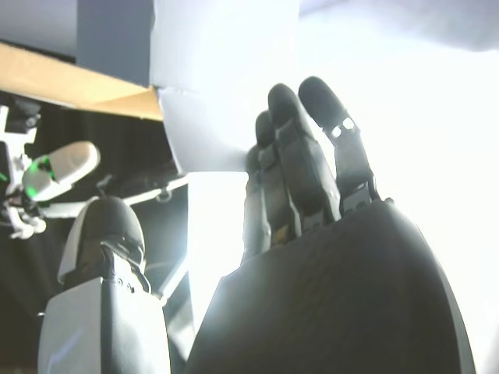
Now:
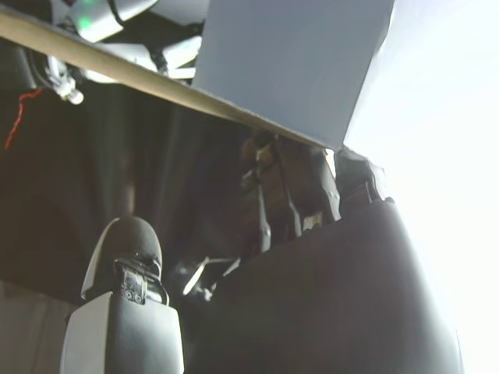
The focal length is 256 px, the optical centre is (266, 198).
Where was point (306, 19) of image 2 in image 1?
[124, 10]
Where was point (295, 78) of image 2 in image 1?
[125, 48]
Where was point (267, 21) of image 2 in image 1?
[108, 20]
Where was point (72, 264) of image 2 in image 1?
[9, 325]
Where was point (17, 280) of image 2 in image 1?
out of view
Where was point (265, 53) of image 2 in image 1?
[110, 41]
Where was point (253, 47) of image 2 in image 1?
[104, 41]
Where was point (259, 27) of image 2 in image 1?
[105, 26]
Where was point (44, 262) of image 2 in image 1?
out of view
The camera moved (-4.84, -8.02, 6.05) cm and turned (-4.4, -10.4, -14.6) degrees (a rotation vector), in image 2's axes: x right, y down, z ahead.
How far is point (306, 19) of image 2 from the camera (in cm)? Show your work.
In image 1: (124, 10)
Lens distortion: small
Without the rotation = (124, 10) rotated by (4.4, 10.4, 14.6) degrees = (225, -33)
Parallax in x = 225 - 306 = -81 px
Pixels from centre = 225 - 266 = -41 px
Depth = (focal length * move right - pixels from centre * move ahead) / parallax = (256 * (-4.84) - (-41) * 6.05) / (-81) = (-1239.04 - (-248.05)) / (-81) = -990.99 / (-81) = 12.2 cm
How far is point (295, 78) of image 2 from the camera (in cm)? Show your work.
In image 1: (125, 48)
Lens distortion: small
Without the rotation = (125, 48) rotated by (4.4, 10.4, 14.6) degrees = (217, 7)
Parallax in x = 217 - 295 = -78 px
Pixels from centre = 217 - 266 = -49 px
Depth = (focal length * move right - pixels from centre * move ahead) / parallax = (256 * (-4.84) - (-49) * 6.05) / (-78) = (-1239.04 - (-296.45)) / (-78) = -942.59 / (-78) = 12.1 cm
